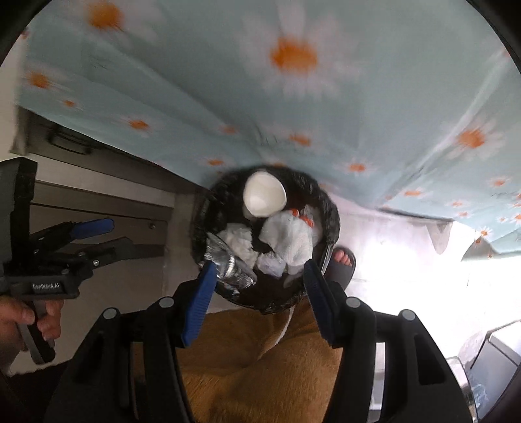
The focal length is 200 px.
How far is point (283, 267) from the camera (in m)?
0.342
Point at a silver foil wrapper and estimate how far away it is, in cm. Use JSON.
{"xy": [227, 264], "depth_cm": 29.2}
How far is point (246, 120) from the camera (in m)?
0.154
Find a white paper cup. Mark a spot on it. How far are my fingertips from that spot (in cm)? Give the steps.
Where the fingertips would meet: at (259, 270), depth ≈ 12.9 cm
White paper cup: at (263, 195), depth ≈ 33.2 cm
Ahead = object depth − fingertip depth = 33.2 − 12.9 = 20.3 cm
Right of the fingertips ≈ 0.8 cm
Down from the fingertips ≈ -7.1 cm
Distance = √(ahead² + right² + down²) = √(20.3² + 0.8² + (-7.1)²) = 21.5 cm
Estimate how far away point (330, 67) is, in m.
0.073
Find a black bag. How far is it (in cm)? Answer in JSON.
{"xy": [331, 211], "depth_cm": 27.3}
